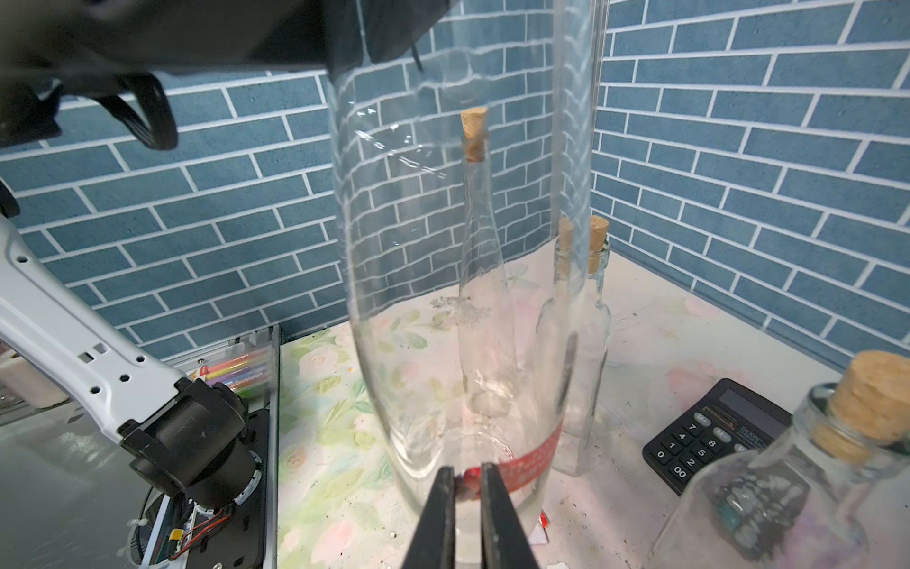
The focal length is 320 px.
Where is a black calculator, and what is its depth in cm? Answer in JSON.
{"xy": [734, 421], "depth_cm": 36.5}
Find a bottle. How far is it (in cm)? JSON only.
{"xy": [766, 508], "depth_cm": 14.7}
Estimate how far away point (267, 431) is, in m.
0.441
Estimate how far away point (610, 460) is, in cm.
37.5
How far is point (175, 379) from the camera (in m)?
0.303
